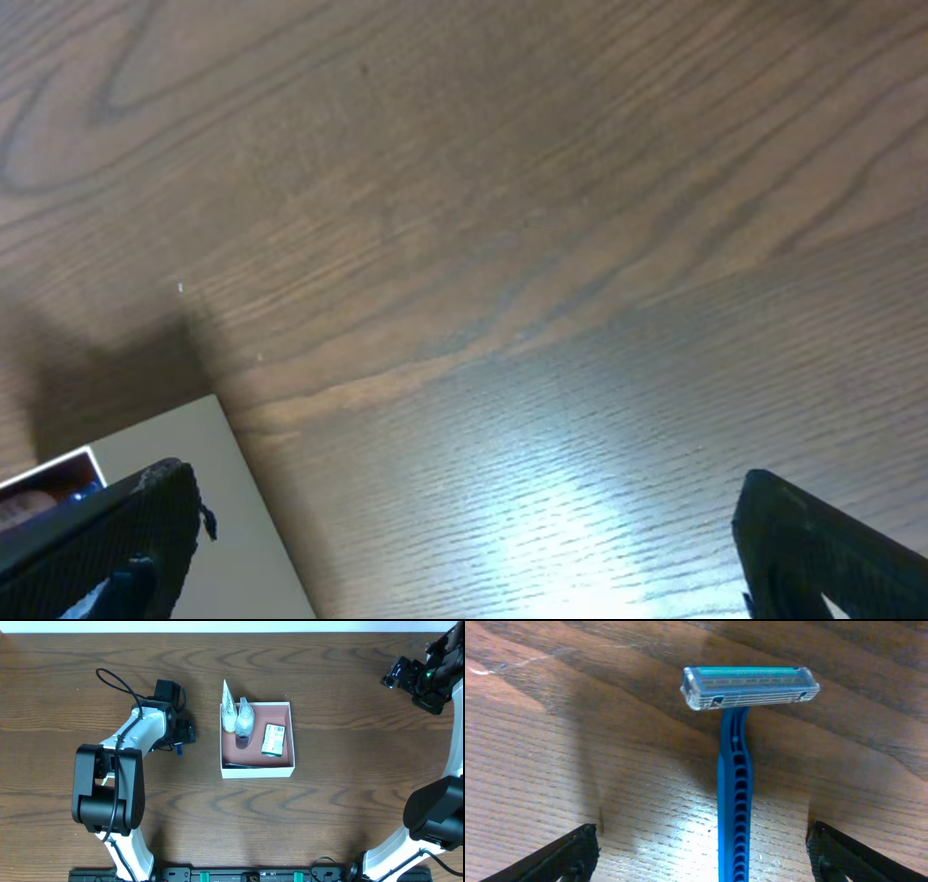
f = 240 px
the blue razor @ [734, 788] in-plane fingertip correction ... right by 0.5 in, up by 1.0 in
